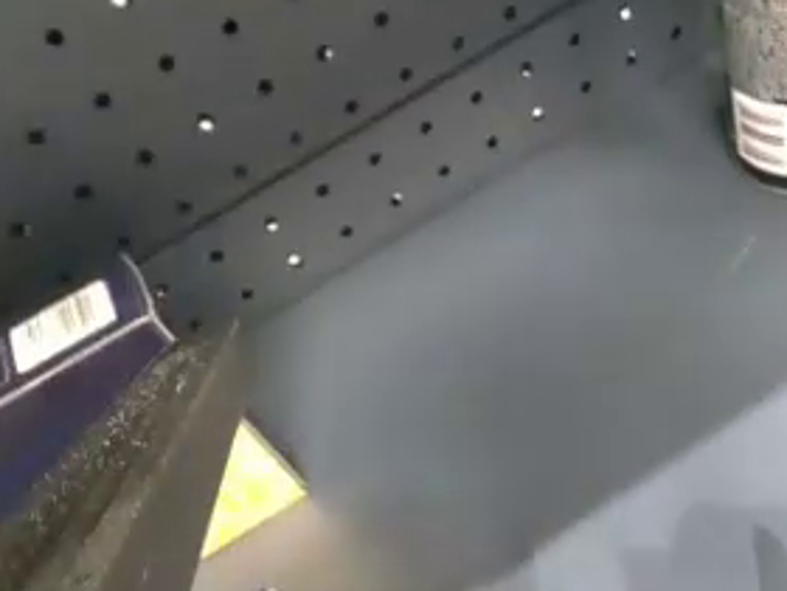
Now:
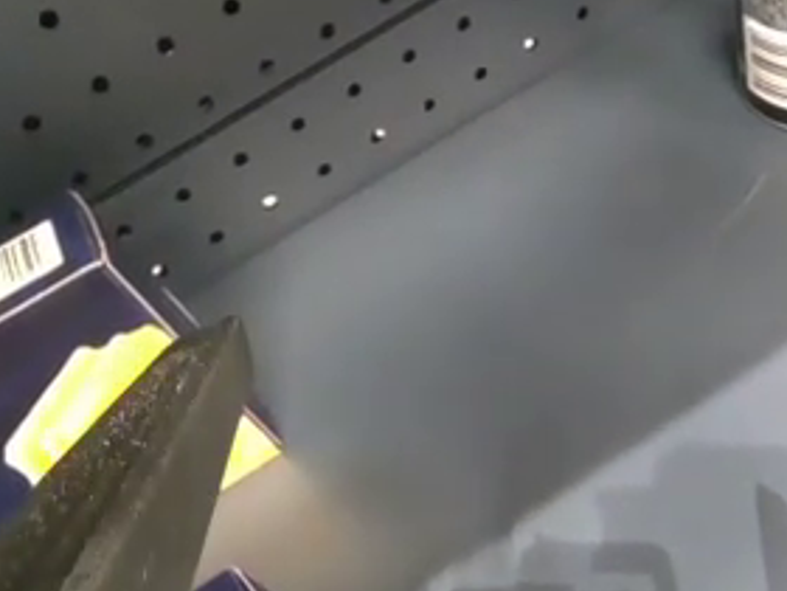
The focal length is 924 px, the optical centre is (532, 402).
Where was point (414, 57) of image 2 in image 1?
[430, 128]
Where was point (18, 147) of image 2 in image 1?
[68, 215]
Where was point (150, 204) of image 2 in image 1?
[186, 264]
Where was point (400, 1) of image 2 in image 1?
[418, 78]
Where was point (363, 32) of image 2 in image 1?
[384, 107]
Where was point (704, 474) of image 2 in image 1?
[699, 510]
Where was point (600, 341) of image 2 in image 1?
[602, 388]
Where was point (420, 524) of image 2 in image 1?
[435, 559]
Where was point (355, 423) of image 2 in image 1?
[375, 465]
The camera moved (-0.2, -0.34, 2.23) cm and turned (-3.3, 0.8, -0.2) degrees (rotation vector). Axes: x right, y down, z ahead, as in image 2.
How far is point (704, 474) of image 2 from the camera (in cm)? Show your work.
In image 1: (699, 510)
Lens distortion: small
With the camera's turn undone = (699, 510) rotated by (3.3, -0.8, 0.2) degrees = (685, 457)
Disparity in x = 685 - 704 = -19 px
Pixels from centre = 685 - 532 = 153 px
Depth = (focal length * move right - pixels from centre * move ahead) / disparity = (924 * (-0.2) - 153 * 2.23) / (-19) = (-184.8 - 341.19) / (-19) = -525.99 / (-19) = 27.7 cm
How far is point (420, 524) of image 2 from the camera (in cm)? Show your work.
In image 1: (435, 559)
Lens distortion: small
With the camera's turn undone = (435, 559) rotated by (3.3, -0.8, 0.2) degrees = (422, 505)
Disparity in y = 505 - 524 = -19 px
Pixels from centre = 505 - 402 = 103 px
Depth = (focal length * move down - pixels from centre * move ahead) / disparity = (924 * (-0.34) - 103 * 2.23) / (-19) = (-314.16 - 229.69) / (-19) = -543.85 / (-19) = 28.6 cm
